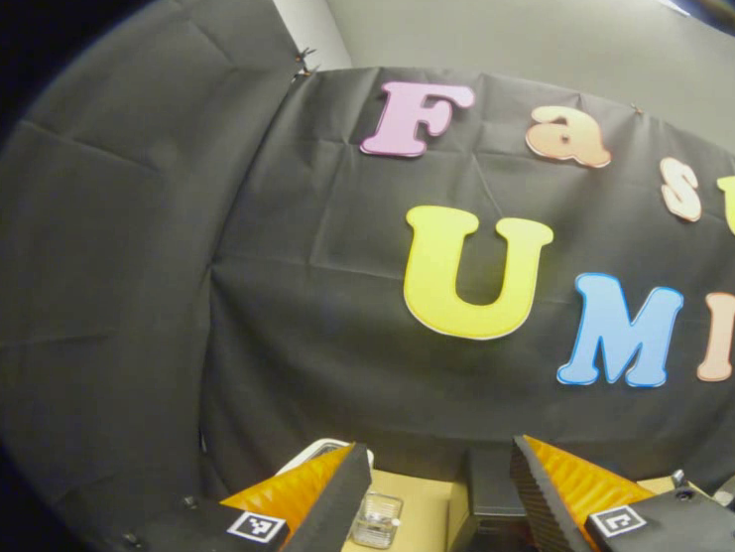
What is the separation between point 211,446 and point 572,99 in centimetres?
176.1

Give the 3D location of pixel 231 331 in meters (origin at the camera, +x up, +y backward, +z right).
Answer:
(-0.164, -0.834, -0.392)

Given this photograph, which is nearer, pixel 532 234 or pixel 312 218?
pixel 532 234

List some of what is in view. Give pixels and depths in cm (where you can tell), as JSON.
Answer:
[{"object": "small clear glass container", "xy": [376, 519]}, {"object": "oven", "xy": [490, 515], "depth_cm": 30.2}]

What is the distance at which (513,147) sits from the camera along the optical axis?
0.74m

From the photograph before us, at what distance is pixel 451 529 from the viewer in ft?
1.23

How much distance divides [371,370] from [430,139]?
2.346 ft

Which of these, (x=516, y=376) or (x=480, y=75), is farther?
(x=480, y=75)

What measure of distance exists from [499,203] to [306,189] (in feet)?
1.70

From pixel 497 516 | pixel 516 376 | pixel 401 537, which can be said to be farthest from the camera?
pixel 516 376

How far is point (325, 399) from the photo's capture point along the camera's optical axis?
746 mm

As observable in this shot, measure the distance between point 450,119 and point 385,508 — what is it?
1.10 m

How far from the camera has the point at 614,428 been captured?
21.46 inches

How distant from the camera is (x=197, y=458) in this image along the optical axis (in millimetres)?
702

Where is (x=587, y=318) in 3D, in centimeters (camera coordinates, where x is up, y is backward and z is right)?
(-10.7, -62.1, 52.2)

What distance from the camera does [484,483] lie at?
1.297 ft

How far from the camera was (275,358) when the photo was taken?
2.603ft

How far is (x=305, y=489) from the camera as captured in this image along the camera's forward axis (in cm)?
9.0
